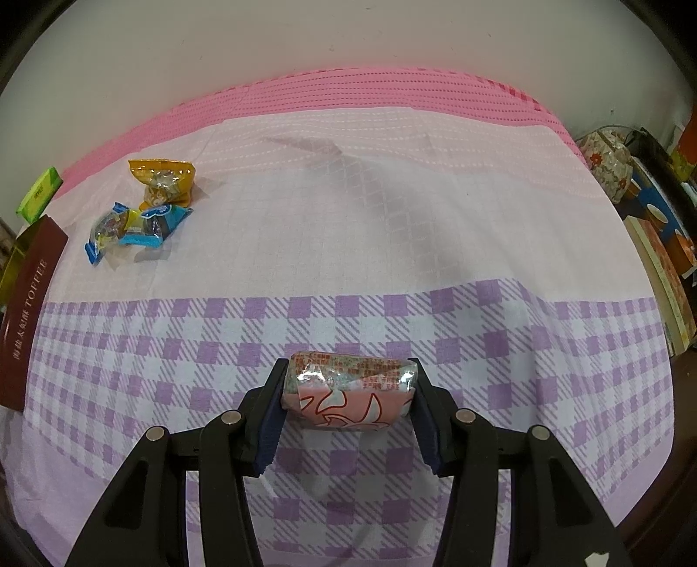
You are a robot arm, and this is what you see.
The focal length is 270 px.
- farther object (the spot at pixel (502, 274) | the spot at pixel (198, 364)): The spot at pixel (502, 274).
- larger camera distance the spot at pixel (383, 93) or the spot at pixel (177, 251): The spot at pixel (383, 93).
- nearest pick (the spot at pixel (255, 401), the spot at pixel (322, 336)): The spot at pixel (255, 401).
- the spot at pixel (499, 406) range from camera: 11.5 cm.
